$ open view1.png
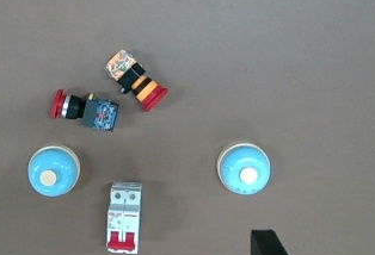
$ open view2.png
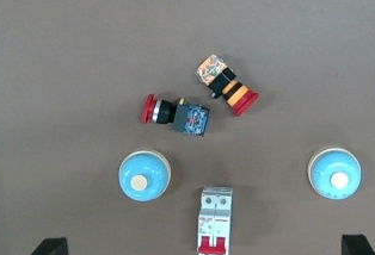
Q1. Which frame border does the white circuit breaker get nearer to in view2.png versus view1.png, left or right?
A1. Right.

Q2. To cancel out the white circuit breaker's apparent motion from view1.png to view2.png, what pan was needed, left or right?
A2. Right.

